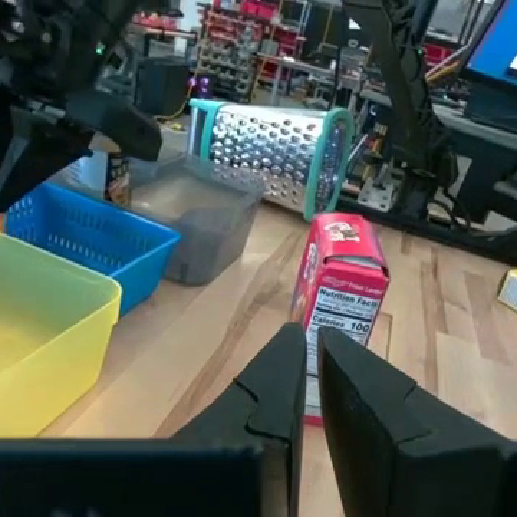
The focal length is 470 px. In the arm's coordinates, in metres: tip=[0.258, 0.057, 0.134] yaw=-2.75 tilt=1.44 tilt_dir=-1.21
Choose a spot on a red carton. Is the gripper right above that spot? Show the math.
Red carton: pixel (343, 279)
Where the gripper would land: below the image
Offset right in the image ~ 0.045 m
Offset up in the image ~ 0.147 m
Image right, in the arm's axes = (cos(yaw), sin(yaw)) = (cos(-2.75), sin(-2.75)) = (-0.924, -0.382)
Image up, in the arm's axes = (-sin(yaw), cos(yaw)) = (0.382, -0.924)
Move = offset right * image right + offset up * image up = 0.045 * (-0.924, -0.382) + 0.147 * (0.382, -0.924) = (0.015, -0.153) m
Goal = tip + move = (0.258, 0.057) + (0.015, -0.153) = (0.273, -0.096) m
Distance to move = sqrt(0.015**2 + (-0.153)**2) = 0.154 m
Lined up (within 0.02 m)? 0.154 >= 0.02, so no
